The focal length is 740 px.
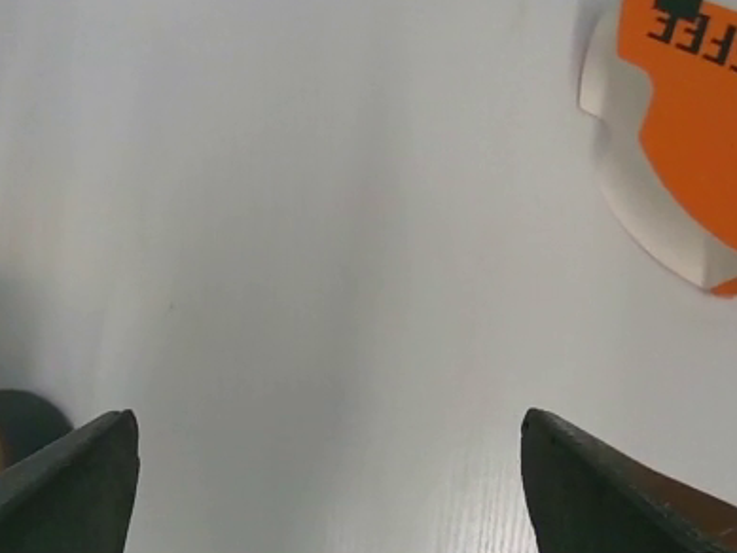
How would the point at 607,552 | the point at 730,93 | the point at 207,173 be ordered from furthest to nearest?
1. the point at 207,173
2. the point at 730,93
3. the point at 607,552

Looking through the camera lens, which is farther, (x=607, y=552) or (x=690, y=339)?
(x=690, y=339)

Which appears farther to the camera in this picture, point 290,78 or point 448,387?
point 290,78

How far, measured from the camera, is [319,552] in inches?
15.58

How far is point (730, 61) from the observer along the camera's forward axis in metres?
0.397

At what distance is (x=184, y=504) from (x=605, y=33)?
0.367 m

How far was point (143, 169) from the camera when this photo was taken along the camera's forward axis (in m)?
0.453

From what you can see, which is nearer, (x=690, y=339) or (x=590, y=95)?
(x=690, y=339)

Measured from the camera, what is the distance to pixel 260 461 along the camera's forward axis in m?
0.408

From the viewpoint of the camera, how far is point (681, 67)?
0.394 meters

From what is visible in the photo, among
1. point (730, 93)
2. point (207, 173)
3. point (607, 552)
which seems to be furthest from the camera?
point (207, 173)

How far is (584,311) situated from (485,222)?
0.247 ft

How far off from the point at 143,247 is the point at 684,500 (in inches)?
15.35

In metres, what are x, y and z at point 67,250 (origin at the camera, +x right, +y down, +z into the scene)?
(-0.182, -0.015, 0.442)

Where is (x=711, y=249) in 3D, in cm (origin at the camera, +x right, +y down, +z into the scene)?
(18.1, -1.4, 40.2)

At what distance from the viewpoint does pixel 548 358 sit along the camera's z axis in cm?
41.7

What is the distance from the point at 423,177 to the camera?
44.5 cm

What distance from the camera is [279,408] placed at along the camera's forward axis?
1.362 ft

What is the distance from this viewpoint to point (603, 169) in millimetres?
441

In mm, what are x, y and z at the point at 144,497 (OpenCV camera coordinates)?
(-127, 125, 406)

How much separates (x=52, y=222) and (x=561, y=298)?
0.306m

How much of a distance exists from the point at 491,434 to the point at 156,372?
195 mm

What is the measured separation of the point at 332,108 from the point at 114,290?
170 millimetres
